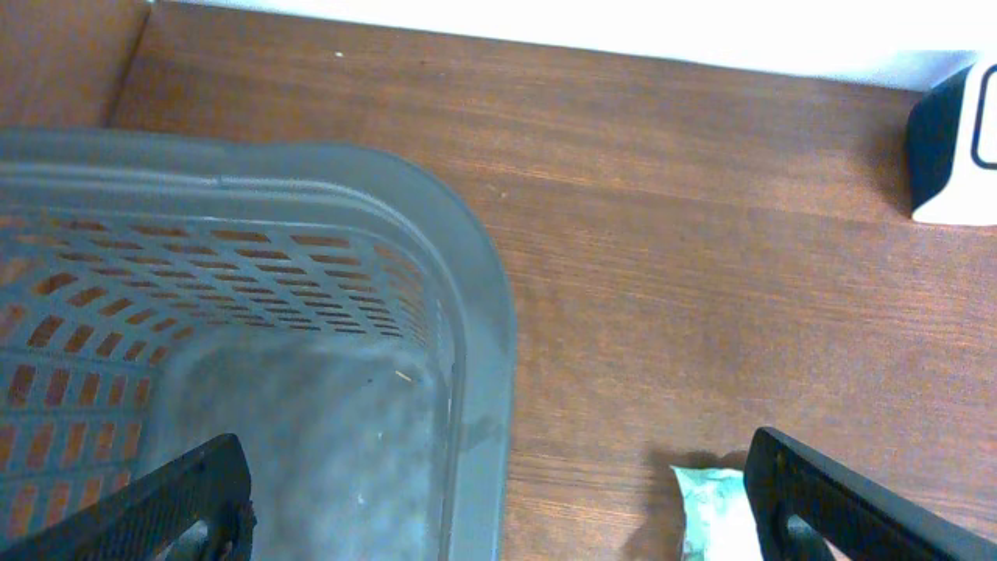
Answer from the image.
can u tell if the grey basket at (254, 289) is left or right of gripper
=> For the grey basket at (254, 289), it's left.
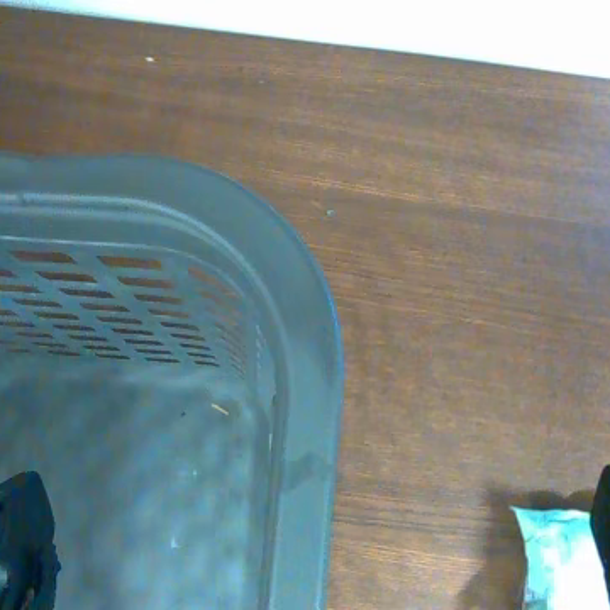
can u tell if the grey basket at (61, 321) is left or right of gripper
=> For the grey basket at (61, 321), it's left.
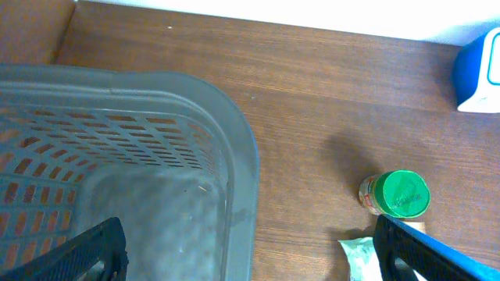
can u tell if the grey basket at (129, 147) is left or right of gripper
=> For the grey basket at (129, 147), it's left.
